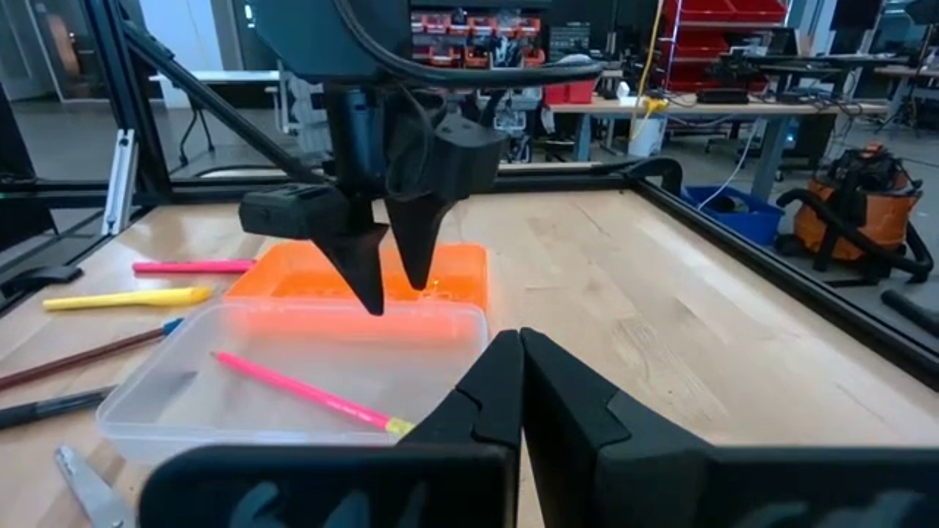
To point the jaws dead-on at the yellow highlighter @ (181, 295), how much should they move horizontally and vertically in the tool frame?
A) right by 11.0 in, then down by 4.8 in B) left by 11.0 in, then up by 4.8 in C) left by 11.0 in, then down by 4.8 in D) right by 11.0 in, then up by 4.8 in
C)
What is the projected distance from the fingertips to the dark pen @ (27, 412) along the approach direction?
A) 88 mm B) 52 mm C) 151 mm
C)
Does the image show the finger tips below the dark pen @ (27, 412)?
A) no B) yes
A)
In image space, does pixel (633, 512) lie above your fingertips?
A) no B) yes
A)
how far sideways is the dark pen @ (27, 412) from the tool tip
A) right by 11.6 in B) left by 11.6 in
B)
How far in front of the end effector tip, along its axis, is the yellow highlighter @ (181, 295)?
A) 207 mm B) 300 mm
B)
